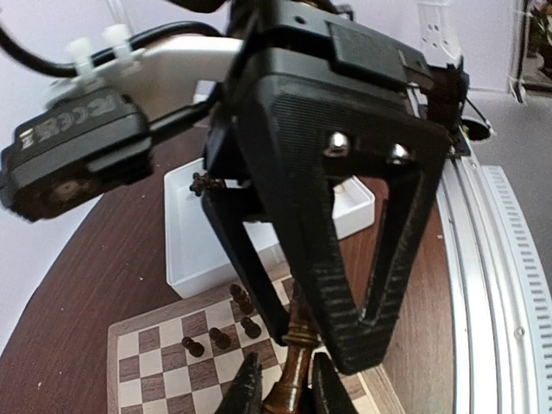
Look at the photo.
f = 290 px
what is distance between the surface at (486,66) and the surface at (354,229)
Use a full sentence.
The surface at (486,66) and the surface at (354,229) are 57.8cm apart.
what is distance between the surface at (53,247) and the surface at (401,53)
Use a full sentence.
The surface at (53,247) and the surface at (401,53) are 70.1cm apart.
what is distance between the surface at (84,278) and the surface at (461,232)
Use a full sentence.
The surface at (84,278) and the surface at (461,232) are 59.7cm apart.
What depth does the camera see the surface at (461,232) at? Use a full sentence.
The surface at (461,232) appears at a camera distance of 32.8cm.
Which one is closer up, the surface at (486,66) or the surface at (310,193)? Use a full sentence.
Out of the surface at (486,66) and the surface at (310,193), closest to the camera is the surface at (310,193).
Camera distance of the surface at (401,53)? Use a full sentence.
Relative to the camera, the surface at (401,53) sits at a depth of 8.1cm.
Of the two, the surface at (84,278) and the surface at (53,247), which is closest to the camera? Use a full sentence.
Comparing the surface at (84,278) and the surface at (53,247), the smaller distance from the camera belongs to the surface at (84,278).
